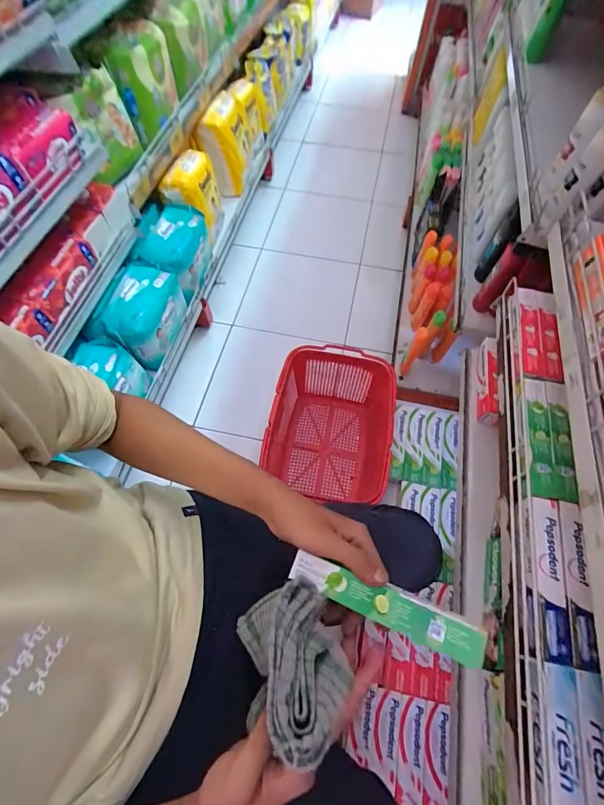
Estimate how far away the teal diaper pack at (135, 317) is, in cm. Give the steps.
Edges: (168, 272), (126, 350)
Actual size ≈ 23.0 cm
Size in the image = √((168 - 126)² + (350 - 272)²) = 89 px
Focal length ≈ 360 px
Depth = focal length × actual size / size in the image = 360 × 23.0 / 89 = 93.0 cm
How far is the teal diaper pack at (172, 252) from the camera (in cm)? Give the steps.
Edges: (141, 217), (207, 270)
Actual size ≈ 23.9 cm
Size in the image = √((207 - 141)² + (270 - 217)²) = 85 px
Depth = focal length × actual size / size in the image = 360 × 23.9 / 85 = 101.2 cm
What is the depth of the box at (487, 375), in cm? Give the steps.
Edges: (486, 338), (489, 423)
Actual size ≈ 16.1 cm
Size in the image = √((489 - 486)² + (423 - 338)²) = 85 px
Depth = focal length × actual size / size in the image = 360 × 16.1 / 85 = 68.2 cm
